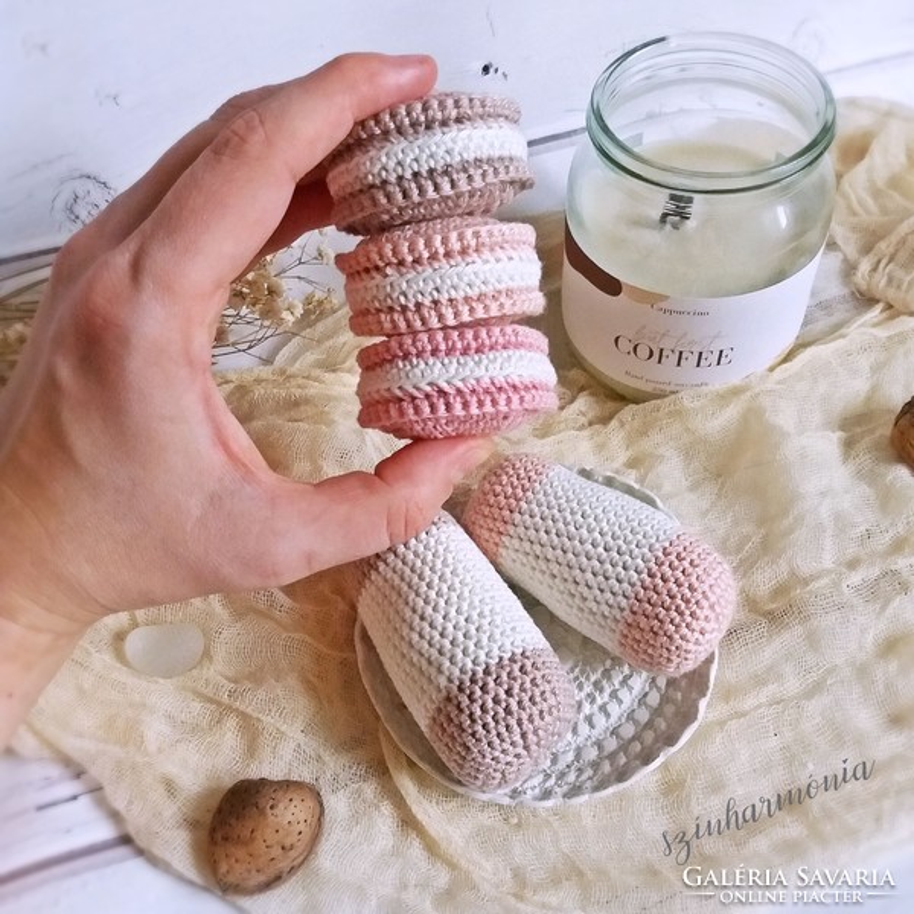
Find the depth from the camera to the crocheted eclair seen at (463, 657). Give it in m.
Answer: The depth is 0.409 m.
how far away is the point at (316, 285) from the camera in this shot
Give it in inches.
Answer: Roughly 21.1 in.
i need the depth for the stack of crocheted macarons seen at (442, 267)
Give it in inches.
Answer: Estimated at 15.0 in.
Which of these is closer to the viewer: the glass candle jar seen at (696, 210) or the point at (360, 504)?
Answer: Looks like the point at (360, 504).
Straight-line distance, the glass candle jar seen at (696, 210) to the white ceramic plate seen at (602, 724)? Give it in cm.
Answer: Roughly 14.3 cm.
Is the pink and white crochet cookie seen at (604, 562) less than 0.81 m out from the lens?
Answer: Yes.
